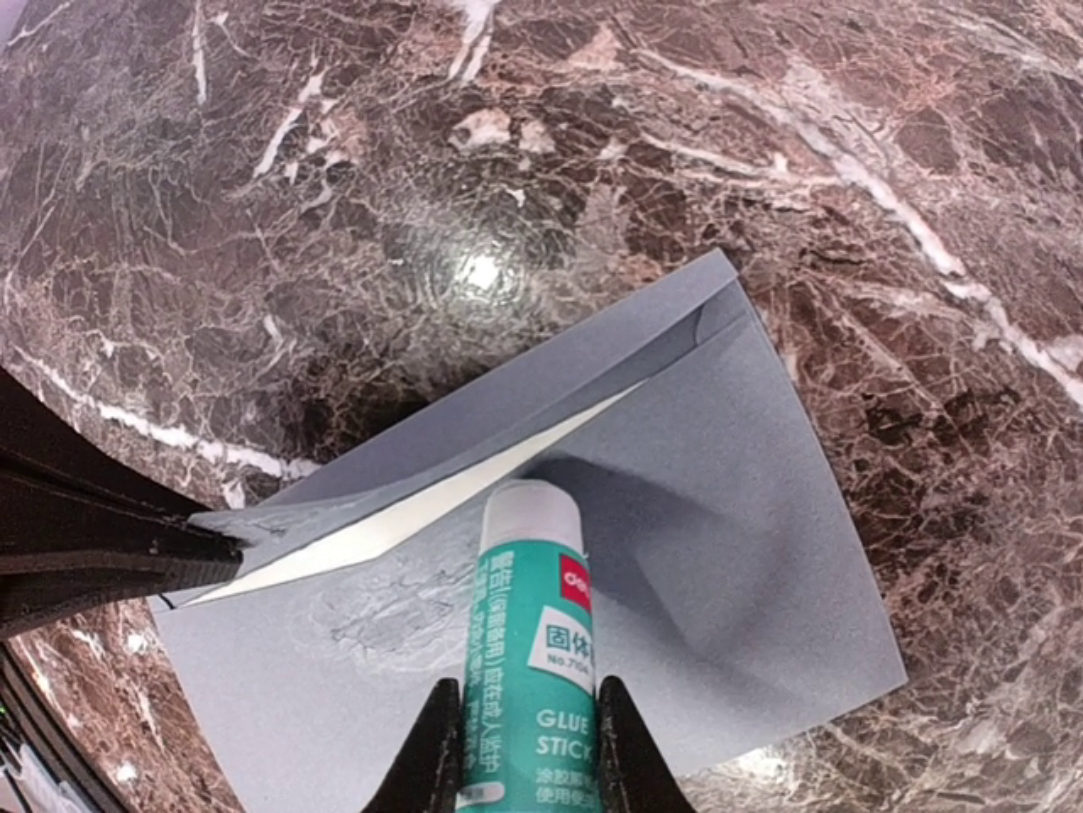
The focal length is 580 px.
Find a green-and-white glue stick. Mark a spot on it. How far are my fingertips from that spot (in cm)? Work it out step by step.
Where the fingertips would meet: pixel (528, 701), depth ≈ 9.4 cm
Green-and-white glue stick: pixel (533, 627), depth ≈ 9.1 cm
Ahead = object depth - fingertip depth = 9.1 - 9.4 = -0.3 cm
Right of the fingertips ≈ 0.1 cm
Down from the fingertips ≈ -1.6 cm
Straight-line distance = sqrt(ahead^2 + right^2 + down^2) = sqrt((-0.3)^2 + 0.1^2 + (-1.6)^2) = 1.6 cm
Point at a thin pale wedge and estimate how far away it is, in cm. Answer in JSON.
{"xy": [398, 522], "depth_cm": 13.8}
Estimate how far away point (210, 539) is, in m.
0.103
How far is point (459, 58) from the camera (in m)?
0.141
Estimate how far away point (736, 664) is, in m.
0.118
